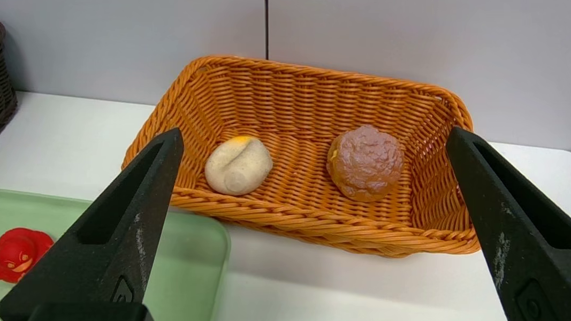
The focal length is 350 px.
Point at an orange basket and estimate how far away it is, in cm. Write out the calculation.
Position in the image: (287, 104)
Opposite edges: (296, 238), (320, 68)
Span in the image = sqrt((320 - 296)^2 + (238 - 68)^2) = 172 px
Physical span ≈ 17.9 cm
Depth = focal length * physical span / span in the image = 350 * 17.9 / 172 = 36.4 cm
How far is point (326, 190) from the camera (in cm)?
36.9
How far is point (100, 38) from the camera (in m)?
0.404
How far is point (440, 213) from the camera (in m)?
0.306
